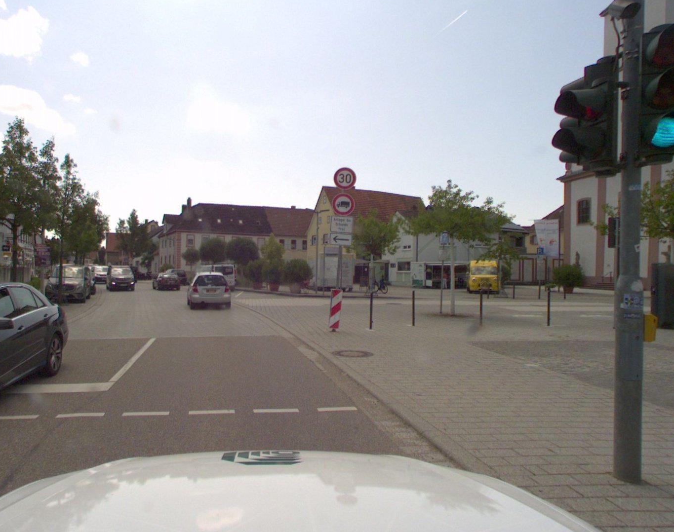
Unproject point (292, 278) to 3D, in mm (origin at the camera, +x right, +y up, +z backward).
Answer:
(-2956, -740, -29026)

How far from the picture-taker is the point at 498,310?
21.8m

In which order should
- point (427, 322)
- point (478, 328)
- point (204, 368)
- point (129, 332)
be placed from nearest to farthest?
1. point (204, 368)
2. point (129, 332)
3. point (478, 328)
4. point (427, 322)

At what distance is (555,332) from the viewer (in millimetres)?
13062

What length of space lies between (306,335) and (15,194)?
9.94m

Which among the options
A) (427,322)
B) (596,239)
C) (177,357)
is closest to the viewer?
(177,357)

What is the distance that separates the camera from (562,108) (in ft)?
12.9

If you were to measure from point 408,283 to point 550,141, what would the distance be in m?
48.7

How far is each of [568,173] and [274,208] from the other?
4072 centimetres

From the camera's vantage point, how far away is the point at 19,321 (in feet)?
16.6

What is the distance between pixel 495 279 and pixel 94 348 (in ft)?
105

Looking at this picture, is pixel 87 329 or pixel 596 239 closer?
pixel 87 329

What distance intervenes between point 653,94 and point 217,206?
72.7 metres

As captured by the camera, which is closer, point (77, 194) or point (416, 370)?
point (416, 370)

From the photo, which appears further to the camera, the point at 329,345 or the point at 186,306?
the point at 186,306

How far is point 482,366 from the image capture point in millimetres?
8074

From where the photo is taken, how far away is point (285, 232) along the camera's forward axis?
244 ft

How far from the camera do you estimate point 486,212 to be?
17.8 metres

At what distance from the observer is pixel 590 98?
3.69 metres

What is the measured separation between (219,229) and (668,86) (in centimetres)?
6911

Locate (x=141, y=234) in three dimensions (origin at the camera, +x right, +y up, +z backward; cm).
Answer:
(-2903, 456, -6671)

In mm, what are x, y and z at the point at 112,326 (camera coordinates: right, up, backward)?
(-6659, -1775, -13132)

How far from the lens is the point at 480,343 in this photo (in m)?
10.7
